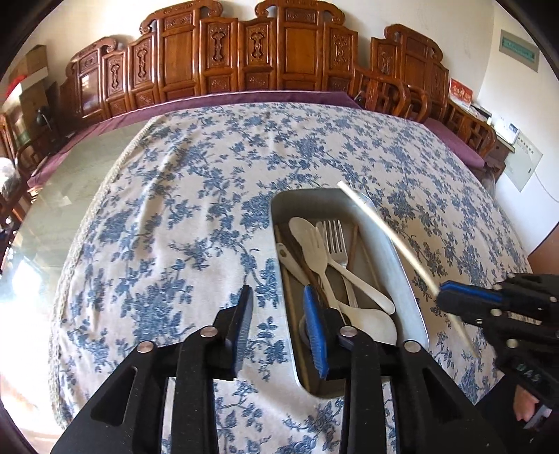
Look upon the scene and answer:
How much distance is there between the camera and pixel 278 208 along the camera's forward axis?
243 mm

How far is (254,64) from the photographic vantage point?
0.91 m

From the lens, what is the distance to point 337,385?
162 millimetres

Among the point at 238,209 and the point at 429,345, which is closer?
the point at 429,345

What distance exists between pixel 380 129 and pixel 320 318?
605 mm

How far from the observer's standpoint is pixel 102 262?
22.4 cm

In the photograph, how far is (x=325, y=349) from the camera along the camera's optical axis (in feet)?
0.24

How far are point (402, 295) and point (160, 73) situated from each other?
1480 mm

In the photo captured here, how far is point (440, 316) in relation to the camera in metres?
0.20

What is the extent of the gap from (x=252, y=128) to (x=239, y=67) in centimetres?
86.4

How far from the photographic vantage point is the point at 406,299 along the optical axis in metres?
0.17

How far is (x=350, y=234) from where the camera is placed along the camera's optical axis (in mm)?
270

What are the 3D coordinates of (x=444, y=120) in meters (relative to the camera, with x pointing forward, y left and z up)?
(1.078, -1.248, 0.885)

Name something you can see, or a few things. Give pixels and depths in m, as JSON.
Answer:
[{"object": "pale spoon", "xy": [344, 269], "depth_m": 0.225}, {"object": "grey metal tray", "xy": [398, 265], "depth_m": 0.189}, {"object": "metal fork", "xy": [337, 244], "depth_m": 0.251}, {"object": "blue-flowered tablecloth", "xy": [196, 224], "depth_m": 0.273}, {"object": "small white scoop", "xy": [289, 263], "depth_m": 0.232}, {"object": "pale plastic fork", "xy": [320, 257], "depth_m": 0.231}]

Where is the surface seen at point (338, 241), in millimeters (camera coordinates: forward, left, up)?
(252, -71, -5)

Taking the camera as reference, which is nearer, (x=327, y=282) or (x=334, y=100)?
(x=327, y=282)

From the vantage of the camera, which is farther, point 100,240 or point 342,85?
point 342,85

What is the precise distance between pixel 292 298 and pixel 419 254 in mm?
193
